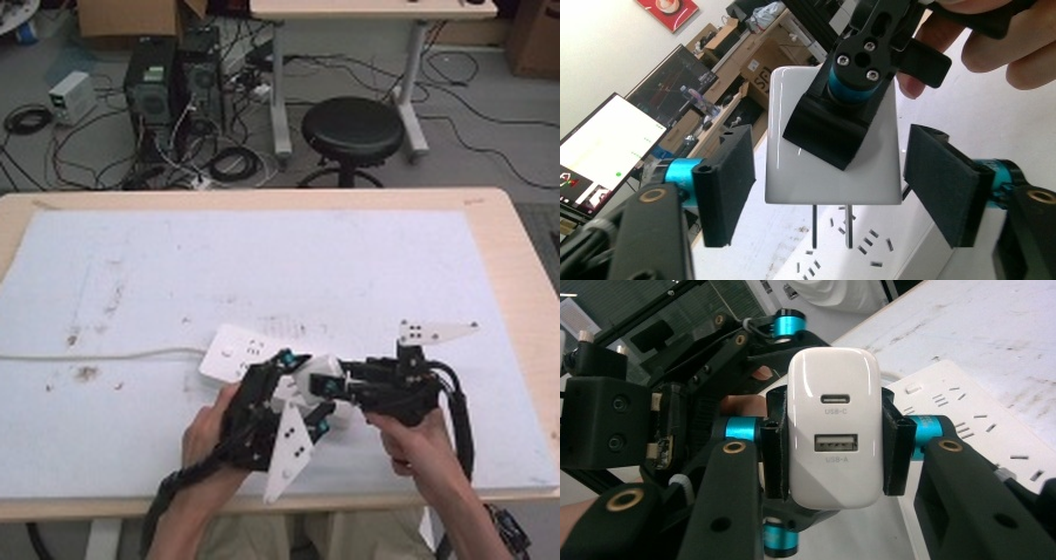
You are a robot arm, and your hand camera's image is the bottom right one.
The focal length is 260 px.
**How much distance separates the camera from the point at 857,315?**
71.0 inches

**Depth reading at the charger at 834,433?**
3.7 inches

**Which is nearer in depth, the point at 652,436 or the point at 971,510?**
The point at 971,510

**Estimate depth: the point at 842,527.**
8.0 inches

